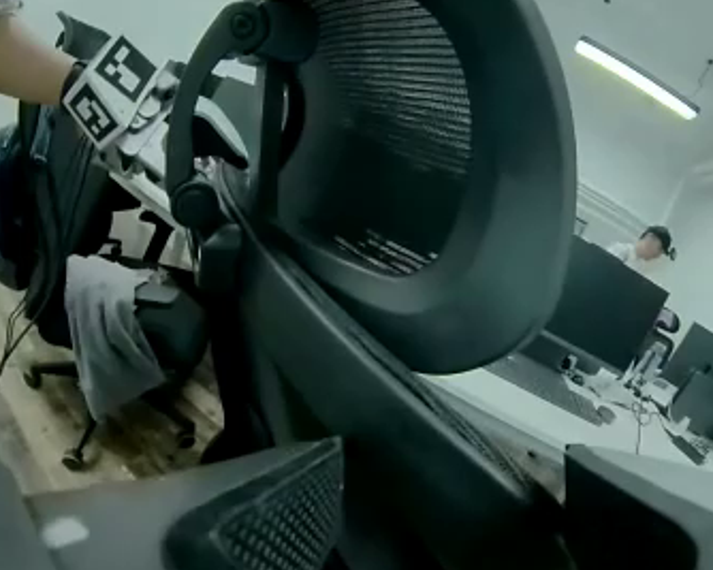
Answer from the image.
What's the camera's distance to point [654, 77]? Approximately 1.46 m
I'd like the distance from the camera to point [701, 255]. Approximately 1.89 m
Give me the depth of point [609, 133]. Approximately 2.44 m
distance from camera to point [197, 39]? Approximately 2.53 m
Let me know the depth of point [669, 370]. Approximately 0.93 m
